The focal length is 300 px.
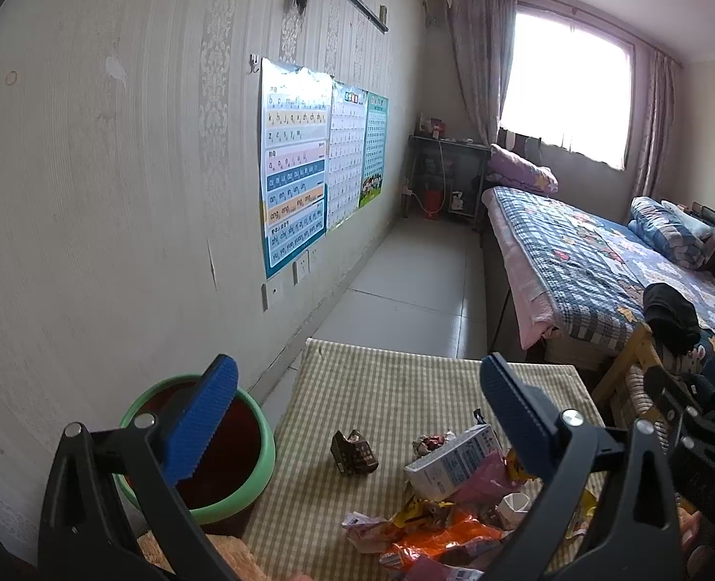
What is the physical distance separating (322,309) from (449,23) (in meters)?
2.785

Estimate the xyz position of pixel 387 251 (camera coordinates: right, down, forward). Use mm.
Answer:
(199, -255, 1950)

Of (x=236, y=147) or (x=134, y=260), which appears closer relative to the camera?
(x=134, y=260)

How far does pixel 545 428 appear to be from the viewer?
6.6 cm

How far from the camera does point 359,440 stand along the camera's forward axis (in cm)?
34.9

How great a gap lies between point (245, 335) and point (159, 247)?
1.298 feet

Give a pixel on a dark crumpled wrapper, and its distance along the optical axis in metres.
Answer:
[355, 454], 0.332 metres

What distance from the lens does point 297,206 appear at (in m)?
0.882

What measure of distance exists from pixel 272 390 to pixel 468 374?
709 millimetres

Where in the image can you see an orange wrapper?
(449, 539)

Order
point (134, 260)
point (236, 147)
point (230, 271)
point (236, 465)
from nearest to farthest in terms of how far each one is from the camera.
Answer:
1. point (134, 260)
2. point (236, 465)
3. point (236, 147)
4. point (230, 271)

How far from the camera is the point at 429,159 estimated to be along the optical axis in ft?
7.949

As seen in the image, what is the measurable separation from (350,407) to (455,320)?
107.6 centimetres

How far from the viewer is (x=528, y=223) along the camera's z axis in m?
1.183

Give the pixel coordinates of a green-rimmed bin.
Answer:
(206, 462)

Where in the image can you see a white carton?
(452, 462)

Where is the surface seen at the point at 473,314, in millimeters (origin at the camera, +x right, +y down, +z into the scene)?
(587, 125, 1433)

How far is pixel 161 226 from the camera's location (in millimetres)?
433

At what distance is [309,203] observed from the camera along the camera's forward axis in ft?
3.124

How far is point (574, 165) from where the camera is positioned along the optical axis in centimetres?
214.6

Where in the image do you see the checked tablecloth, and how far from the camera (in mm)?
(401, 395), 457 mm

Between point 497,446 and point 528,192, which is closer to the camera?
point 497,446
